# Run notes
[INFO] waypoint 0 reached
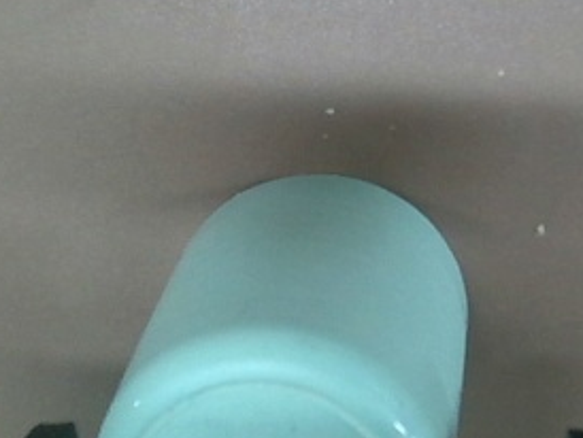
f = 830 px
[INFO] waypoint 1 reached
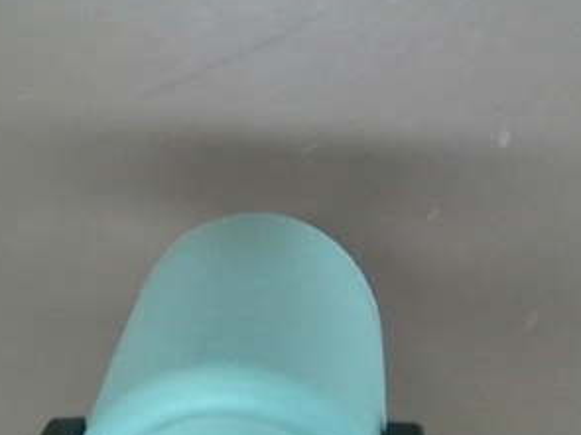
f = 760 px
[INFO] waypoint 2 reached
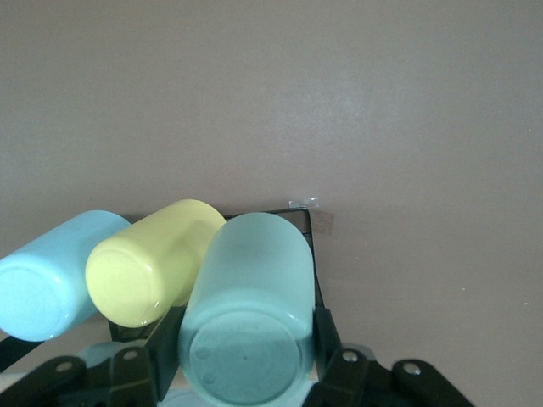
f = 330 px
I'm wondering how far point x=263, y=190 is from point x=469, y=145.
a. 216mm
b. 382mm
a.
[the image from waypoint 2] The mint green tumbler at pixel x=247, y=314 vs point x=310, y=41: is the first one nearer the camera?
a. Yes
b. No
a.
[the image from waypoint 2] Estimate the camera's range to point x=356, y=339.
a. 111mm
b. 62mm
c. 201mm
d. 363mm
d.
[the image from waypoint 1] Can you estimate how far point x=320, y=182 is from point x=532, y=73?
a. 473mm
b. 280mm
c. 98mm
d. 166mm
c.
